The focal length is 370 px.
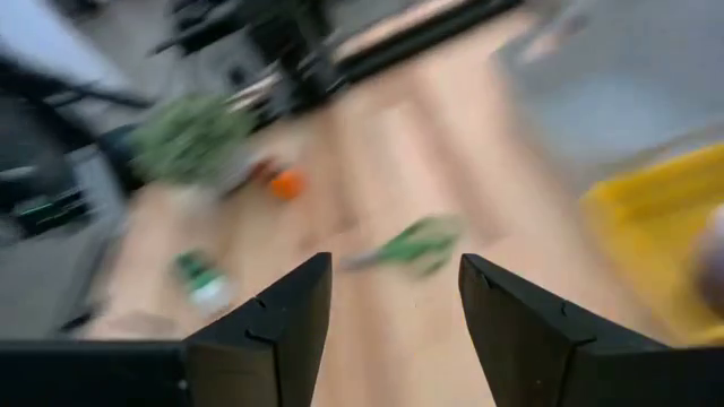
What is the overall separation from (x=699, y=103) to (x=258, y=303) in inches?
16.47

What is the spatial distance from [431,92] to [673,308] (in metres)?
0.368

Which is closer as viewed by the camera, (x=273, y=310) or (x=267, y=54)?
(x=273, y=310)

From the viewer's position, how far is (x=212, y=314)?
0.411m

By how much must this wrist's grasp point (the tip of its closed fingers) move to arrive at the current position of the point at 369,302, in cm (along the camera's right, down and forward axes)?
(-0.4, 7.3, 23.5)

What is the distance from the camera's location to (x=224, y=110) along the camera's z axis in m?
0.481

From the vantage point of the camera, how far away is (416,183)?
414 mm

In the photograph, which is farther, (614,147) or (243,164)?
(243,164)

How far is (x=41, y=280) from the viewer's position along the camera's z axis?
59.2 cm

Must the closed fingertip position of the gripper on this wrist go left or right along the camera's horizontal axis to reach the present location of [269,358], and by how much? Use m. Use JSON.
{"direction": "left", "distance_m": 0.025}

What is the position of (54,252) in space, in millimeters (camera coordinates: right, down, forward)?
(-537, 84, 635)

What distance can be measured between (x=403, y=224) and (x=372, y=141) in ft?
0.500

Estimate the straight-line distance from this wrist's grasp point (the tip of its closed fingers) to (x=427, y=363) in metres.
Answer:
0.213

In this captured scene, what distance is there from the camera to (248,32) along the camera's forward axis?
515mm

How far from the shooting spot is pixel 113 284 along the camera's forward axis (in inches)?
20.53

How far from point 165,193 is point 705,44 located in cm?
71.0

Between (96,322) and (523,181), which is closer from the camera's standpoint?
(523,181)

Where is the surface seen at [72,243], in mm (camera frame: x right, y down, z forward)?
(-502, 68, 631)

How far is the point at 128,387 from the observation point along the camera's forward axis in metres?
0.036

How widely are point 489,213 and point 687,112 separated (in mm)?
200

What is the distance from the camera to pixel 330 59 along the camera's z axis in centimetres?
59.0

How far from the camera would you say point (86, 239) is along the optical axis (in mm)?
623

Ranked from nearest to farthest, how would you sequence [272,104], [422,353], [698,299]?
1. [698,299]
2. [422,353]
3. [272,104]

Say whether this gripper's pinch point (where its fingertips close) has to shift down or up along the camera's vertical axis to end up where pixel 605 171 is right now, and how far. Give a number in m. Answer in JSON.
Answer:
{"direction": "up", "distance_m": 0.043}

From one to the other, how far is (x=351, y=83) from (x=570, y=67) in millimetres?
325

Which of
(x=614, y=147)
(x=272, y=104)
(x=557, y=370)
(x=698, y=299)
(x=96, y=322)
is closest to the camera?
(x=557, y=370)

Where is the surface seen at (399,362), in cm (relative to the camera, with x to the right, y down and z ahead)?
(3.1, 12.8, 29.7)
